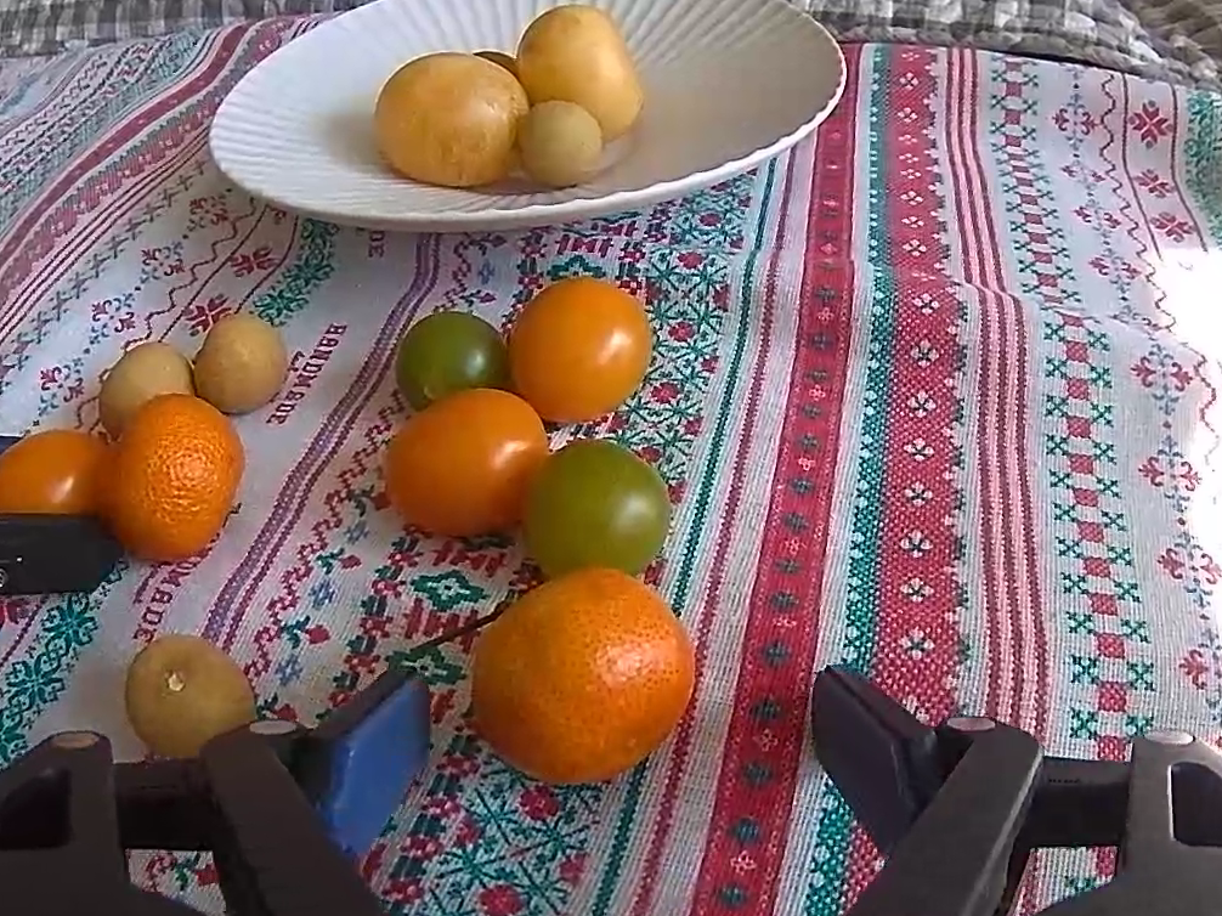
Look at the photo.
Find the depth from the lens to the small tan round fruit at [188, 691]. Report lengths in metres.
0.149 metres or so.
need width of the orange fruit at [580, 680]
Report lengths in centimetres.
The orange fruit at [580, 680]: about 3.7 centimetres.
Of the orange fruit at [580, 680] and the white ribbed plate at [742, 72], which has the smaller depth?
the orange fruit
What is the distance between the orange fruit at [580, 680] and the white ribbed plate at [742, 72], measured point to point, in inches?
The distance is about 9.4 inches.
